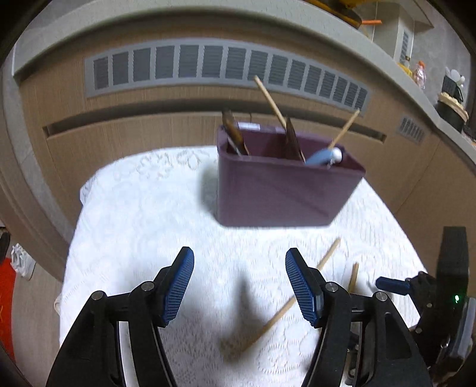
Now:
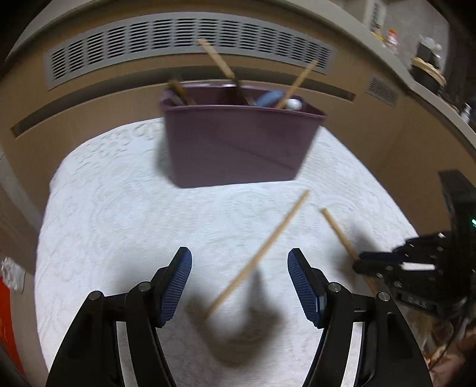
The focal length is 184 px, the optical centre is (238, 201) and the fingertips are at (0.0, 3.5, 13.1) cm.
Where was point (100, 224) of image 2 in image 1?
[141, 253]
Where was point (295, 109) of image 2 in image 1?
[337, 160]
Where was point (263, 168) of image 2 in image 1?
[302, 213]
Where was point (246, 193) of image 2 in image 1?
[285, 238]
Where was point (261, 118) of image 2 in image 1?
[308, 173]
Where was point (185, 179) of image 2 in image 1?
[230, 218]
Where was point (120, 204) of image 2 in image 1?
[164, 235]
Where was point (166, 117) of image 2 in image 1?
[221, 162]
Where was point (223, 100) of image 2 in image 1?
[273, 146]
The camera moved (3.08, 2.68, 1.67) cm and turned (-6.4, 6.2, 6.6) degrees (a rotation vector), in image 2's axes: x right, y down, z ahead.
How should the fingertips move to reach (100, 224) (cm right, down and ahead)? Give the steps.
Match in image 1: (141, 253)
Lens distortion: too large to triangulate
Estimated depth ~ 16.5 cm
Right of the camera ~ -15.9 cm
Down from the camera ~ 2.7 cm
Offset = (right, down, depth) - fingertips = (-15.9, 2.7, 16.5) - (0.0, 3.5, 13.1) = (-15.9, -0.8, 3.4) cm
Between the fingers? no
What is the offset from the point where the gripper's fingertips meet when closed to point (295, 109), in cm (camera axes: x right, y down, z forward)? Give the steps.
Match in image 1: (337, 160)
Lens distortion: too large to triangulate
Estimated depth ~ 22.2 cm
Right of the camera ~ 7.9 cm
Down from the camera ~ -12.8 cm
Offset = (right, down, depth) - fingertips = (7.9, -12.8, 22.2) - (0.0, 3.5, 13.1) = (7.9, -16.3, 9.1) cm
Between the fingers? no
